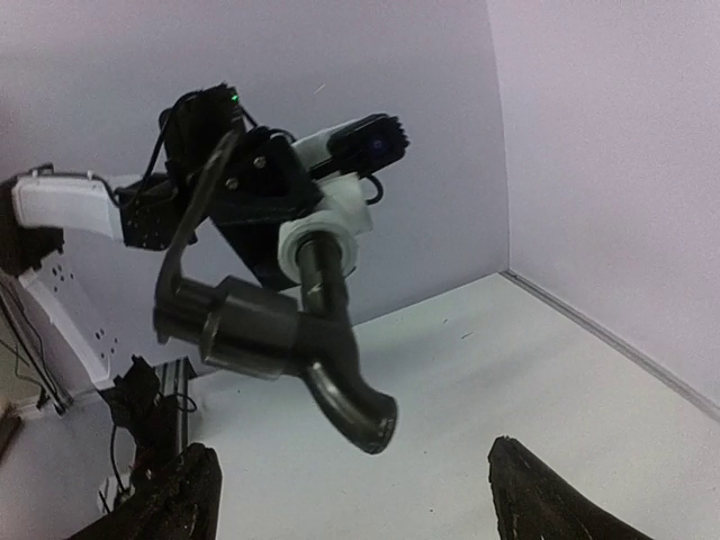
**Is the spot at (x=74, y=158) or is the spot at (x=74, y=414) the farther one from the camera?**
spot at (x=74, y=414)

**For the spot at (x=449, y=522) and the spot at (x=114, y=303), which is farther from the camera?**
spot at (x=114, y=303)

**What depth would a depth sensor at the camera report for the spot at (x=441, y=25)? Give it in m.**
0.64

